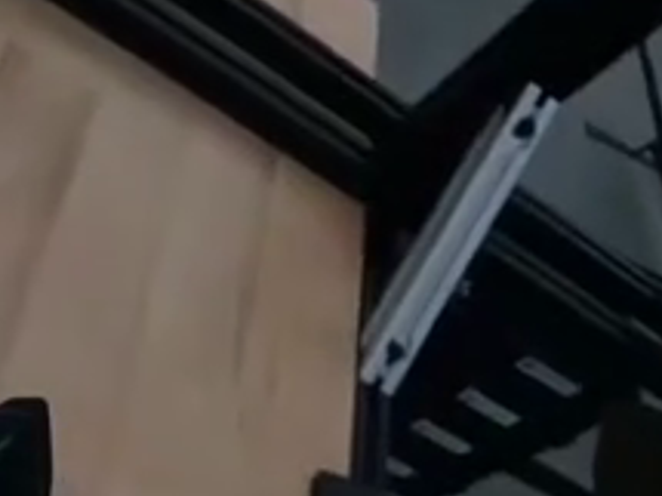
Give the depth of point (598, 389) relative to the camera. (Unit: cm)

58.8

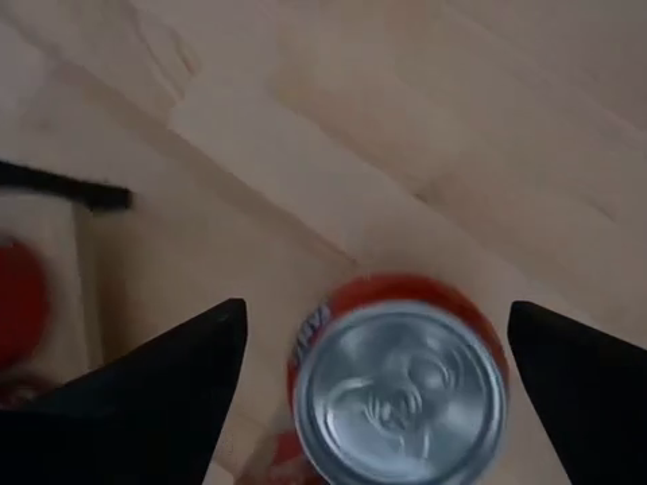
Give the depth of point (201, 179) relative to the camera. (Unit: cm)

24.5

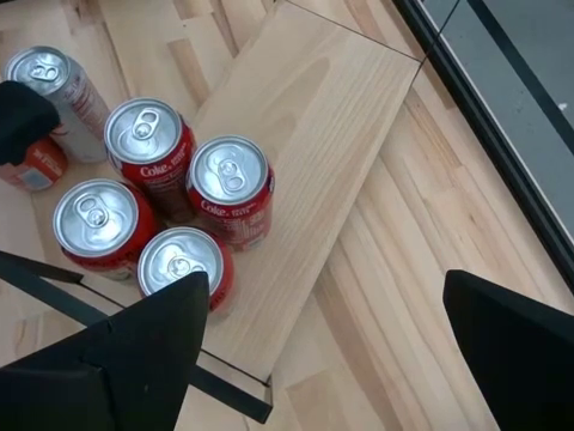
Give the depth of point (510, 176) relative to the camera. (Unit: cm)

46.8

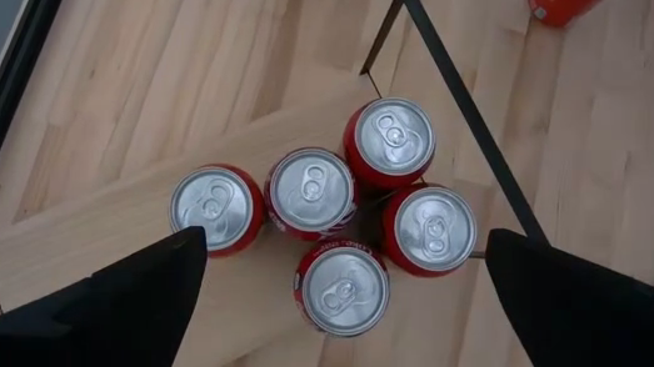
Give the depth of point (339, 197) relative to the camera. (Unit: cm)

26.6

